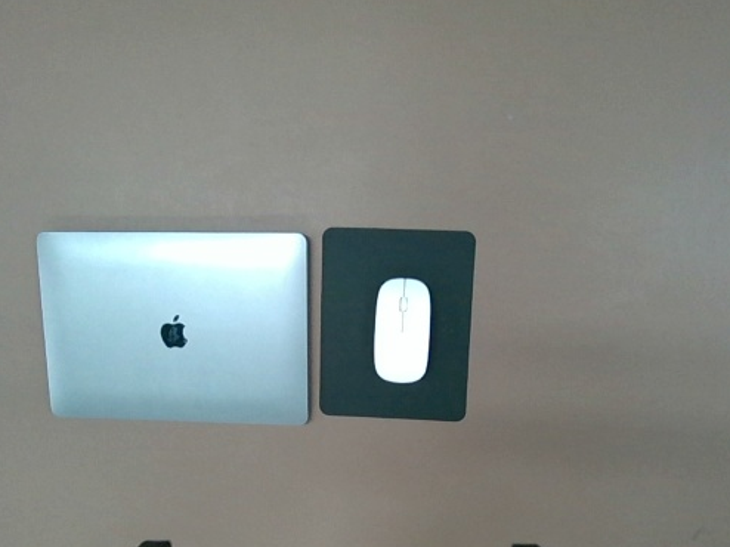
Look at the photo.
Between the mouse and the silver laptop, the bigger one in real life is the silver laptop.
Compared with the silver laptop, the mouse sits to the right in the photo.
